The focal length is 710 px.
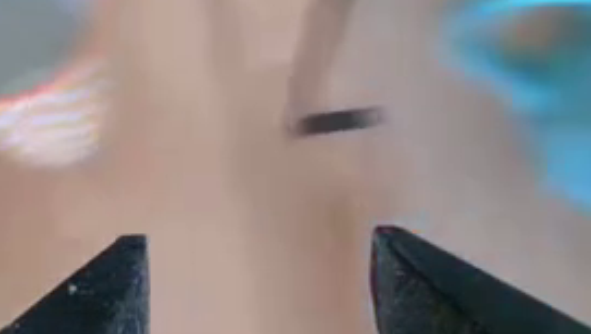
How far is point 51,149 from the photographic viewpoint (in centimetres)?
33.4

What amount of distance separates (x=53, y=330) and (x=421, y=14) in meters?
0.196

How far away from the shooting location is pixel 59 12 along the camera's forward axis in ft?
0.970

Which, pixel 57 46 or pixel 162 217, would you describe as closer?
pixel 57 46

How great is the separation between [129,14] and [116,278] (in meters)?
0.343

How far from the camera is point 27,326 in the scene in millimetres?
71

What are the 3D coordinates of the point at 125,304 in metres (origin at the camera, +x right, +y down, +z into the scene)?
(-0.020, 0.016, 0.080)

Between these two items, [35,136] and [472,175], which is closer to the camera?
[472,175]

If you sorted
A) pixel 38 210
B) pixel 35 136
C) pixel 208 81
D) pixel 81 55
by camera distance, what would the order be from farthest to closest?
1. pixel 208 81
2. pixel 38 210
3. pixel 35 136
4. pixel 81 55

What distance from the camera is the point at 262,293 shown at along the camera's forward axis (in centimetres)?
35.4

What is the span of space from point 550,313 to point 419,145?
5.65 inches

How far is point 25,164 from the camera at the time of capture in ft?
1.203

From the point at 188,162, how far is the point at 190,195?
0.018m

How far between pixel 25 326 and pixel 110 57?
341 millimetres

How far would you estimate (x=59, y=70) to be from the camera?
28.1cm

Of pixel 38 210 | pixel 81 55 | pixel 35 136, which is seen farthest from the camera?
pixel 38 210

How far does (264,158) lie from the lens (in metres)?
0.380

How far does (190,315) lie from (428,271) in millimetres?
270

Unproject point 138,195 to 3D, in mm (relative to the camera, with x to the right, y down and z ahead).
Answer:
(-83, 15, 366)

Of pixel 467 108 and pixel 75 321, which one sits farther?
pixel 467 108

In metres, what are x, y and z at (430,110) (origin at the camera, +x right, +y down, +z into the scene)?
(0.041, -0.018, 0.229)

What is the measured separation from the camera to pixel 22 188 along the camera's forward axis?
362 mm

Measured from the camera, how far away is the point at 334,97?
39.5cm
